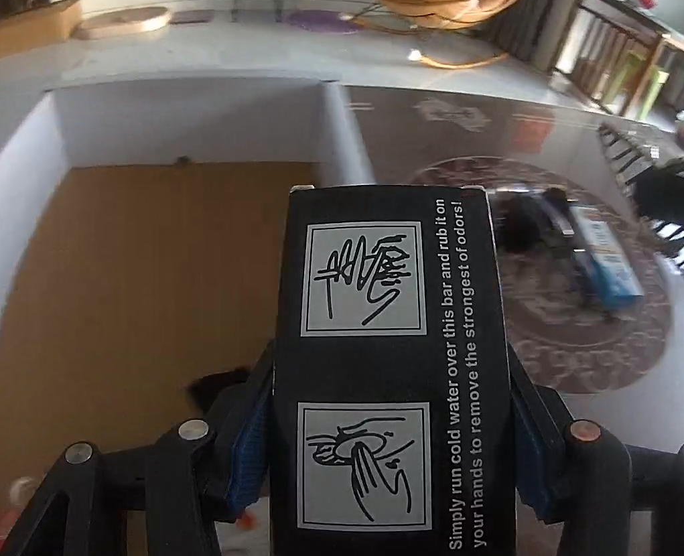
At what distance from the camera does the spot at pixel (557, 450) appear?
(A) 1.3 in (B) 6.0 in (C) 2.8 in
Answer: C
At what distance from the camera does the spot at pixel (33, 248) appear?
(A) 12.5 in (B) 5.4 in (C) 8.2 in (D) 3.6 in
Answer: A
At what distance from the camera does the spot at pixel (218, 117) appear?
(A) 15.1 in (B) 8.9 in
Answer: A
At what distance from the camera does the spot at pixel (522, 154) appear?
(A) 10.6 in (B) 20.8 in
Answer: B
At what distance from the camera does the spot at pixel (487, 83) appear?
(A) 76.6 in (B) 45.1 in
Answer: A
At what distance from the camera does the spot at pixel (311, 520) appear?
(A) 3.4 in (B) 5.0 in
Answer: A
